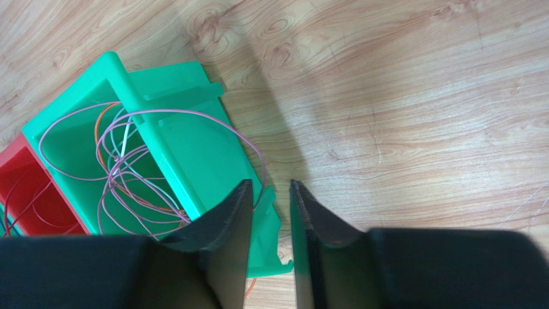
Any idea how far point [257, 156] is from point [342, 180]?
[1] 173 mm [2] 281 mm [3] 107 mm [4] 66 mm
[4]
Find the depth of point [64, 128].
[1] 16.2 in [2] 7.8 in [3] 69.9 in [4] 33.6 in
[2]
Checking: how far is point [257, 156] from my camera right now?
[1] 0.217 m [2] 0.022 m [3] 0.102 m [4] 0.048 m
[1]
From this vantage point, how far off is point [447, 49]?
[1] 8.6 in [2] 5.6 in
[2]
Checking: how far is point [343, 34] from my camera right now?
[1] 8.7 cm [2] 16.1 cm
[2]
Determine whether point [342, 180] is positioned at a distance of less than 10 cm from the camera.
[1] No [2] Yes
[1]
